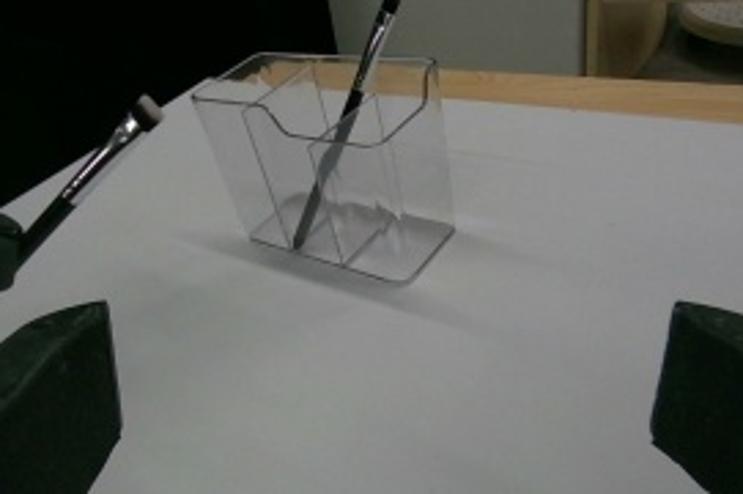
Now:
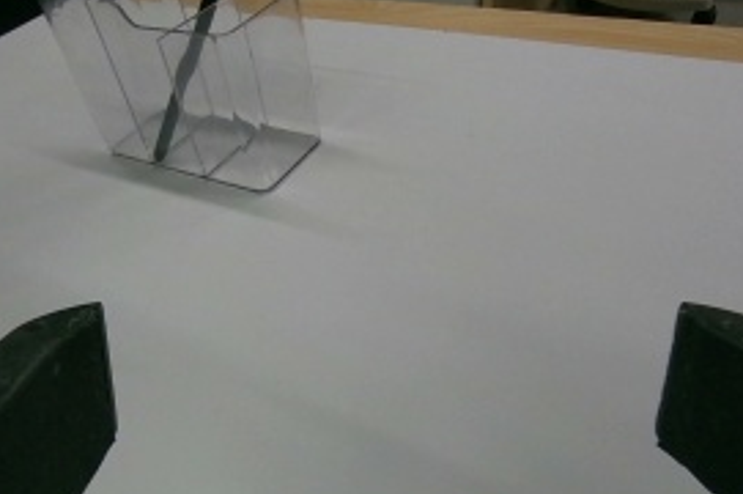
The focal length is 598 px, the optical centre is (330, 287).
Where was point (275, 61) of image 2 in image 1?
[416, 161]
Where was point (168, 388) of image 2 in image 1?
[322, 487]
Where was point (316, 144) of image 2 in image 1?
[451, 232]
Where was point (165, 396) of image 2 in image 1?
out of view
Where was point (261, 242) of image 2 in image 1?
[402, 336]
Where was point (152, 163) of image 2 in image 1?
[290, 250]
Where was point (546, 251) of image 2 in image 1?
hidden
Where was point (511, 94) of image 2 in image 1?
[649, 177]
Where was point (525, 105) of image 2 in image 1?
[665, 189]
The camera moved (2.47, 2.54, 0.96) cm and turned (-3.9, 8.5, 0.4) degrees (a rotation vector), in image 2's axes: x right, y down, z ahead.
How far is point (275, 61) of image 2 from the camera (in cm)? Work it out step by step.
Match in image 1: (416, 161)
Lens distortion: small
With the camera's turn undone = (416, 161) rotated by (3.9, -8.5, -0.4) degrees = (326, 119)
Parallax in y = 119 - 61 = 58 px
Pixels from centre = 119 - 287 = -168 px
Depth = (focal length × move down - pixels from centre × move ahead) / parallax = (598 × 2.54 - (-168) × 0.96) / 58 = (1518.92 - (-161.28)) / 58 = 1680.2 / 58 = 29.0 cm
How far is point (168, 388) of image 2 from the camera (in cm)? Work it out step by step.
Match in image 1: (322, 487)
Lens distortion: small
With the camera's turn undone = (322, 487) rotated by (3.9, -8.5, -0.4) degrees = (235, 445)
Parallax in x = 235 - 168 = 67 px
Pixels from centre = 235 - 330 = -95 px
Depth = (focal length × move right - pixels from centre × move ahead) / parallax = (598 × 2.47 - (-95) × 0.96) / 67 = (1477.06 - (-91.2)) / 67 = 1568.26 / 67 = 23.4 cm
